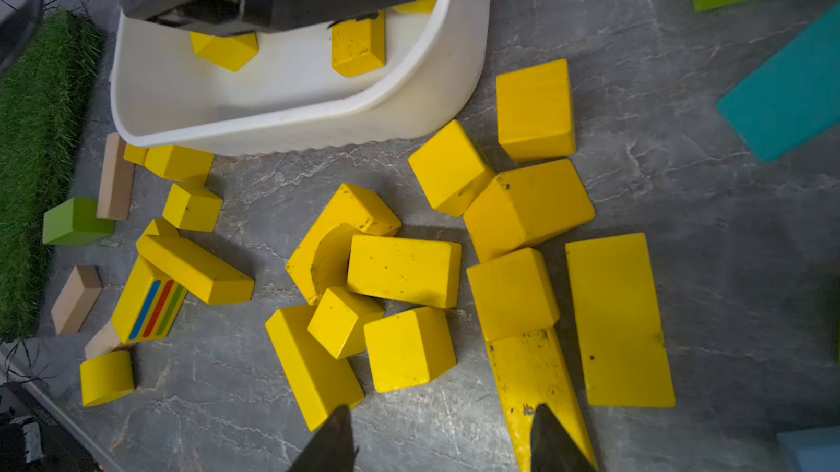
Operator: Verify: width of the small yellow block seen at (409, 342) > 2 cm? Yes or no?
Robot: Yes
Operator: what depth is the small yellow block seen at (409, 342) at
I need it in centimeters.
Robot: Approximately 15.7 cm
